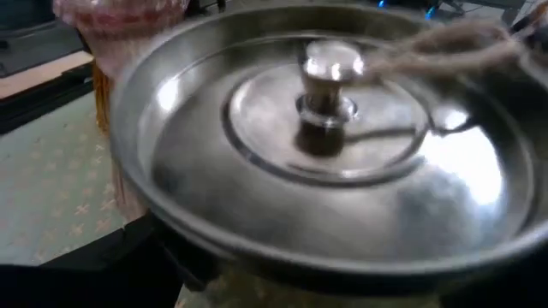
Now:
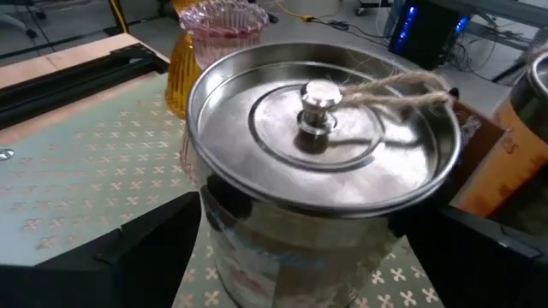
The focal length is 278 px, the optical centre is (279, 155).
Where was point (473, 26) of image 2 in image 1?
[441, 12]
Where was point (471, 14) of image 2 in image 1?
[438, 3]
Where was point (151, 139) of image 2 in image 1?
[78, 169]
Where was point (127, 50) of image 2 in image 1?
[80, 68]
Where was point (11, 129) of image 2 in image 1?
out of view
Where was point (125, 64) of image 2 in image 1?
[78, 85]
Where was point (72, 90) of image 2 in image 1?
[18, 118]
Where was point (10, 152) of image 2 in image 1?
out of view
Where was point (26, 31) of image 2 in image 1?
out of view
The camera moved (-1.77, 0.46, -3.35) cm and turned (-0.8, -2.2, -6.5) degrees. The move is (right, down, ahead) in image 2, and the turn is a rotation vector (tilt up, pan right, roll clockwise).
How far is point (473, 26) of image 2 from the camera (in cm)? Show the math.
Match in image 1: (441, 12)
Lens distortion: small
Without the rotation = (441, 12) rotated by (0.8, 2.2, 6.5) degrees = (473, 24)
Disparity in y = 24 − 26 = -2 px, too small to triangulate
Estimated depth ≈ 246.7 cm
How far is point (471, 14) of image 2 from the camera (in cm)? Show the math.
Match in image 1: (438, 3)
Lens distortion: small
Without the rotation = (438, 3) rotated by (0.8, 2.2, 6.5) degrees = (471, 14)
Disparity in x = 471 − 471 = 0 px, too small to triangulate
Estimated depth ≈ 212.4 cm
